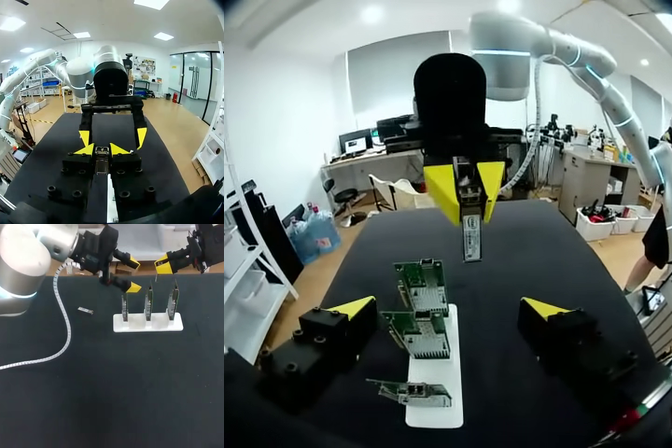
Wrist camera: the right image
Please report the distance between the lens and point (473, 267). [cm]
43.7

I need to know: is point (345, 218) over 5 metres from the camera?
no

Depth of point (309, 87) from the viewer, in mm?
1707

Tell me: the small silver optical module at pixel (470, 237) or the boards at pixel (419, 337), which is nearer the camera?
small silver optical module

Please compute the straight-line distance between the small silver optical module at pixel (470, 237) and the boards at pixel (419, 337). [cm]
14.5

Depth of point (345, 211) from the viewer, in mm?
2574

